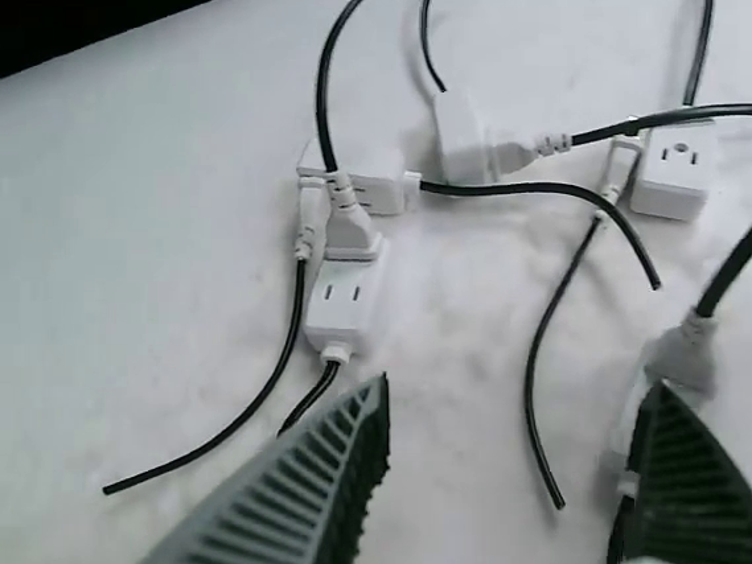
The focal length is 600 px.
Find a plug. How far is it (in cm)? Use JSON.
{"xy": [677, 169], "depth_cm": 23.1}
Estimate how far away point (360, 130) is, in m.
0.279
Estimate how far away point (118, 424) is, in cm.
22.8
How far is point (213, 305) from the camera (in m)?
0.247
